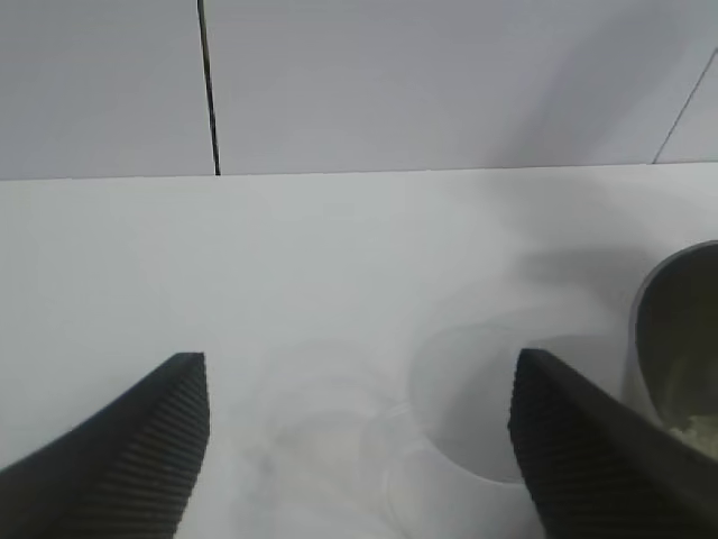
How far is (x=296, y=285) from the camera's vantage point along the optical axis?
375mm

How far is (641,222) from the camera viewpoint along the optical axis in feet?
1.488

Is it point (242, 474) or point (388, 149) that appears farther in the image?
point (388, 149)

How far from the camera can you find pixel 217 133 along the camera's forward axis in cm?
44.6

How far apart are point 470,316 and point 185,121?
0.254m

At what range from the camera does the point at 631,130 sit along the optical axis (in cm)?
50.9

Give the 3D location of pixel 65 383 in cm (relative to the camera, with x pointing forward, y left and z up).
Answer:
(30.3, 15.9, -6.9)

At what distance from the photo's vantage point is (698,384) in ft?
1.039

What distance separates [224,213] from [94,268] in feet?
0.316

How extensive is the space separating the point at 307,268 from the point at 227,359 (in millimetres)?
90

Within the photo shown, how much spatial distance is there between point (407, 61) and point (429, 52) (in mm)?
17

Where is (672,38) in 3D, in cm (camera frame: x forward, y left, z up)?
(44.7, -23.1, 16.3)

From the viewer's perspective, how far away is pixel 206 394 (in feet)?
0.401

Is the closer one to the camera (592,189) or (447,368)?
(447,368)

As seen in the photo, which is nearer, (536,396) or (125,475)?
(125,475)

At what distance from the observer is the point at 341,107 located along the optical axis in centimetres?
44.8

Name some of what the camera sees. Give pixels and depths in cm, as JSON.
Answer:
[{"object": "scoop", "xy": [687, 337], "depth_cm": 31.4}, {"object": "desk", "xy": [226, 258], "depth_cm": 38.8}]

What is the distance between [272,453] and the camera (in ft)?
0.930
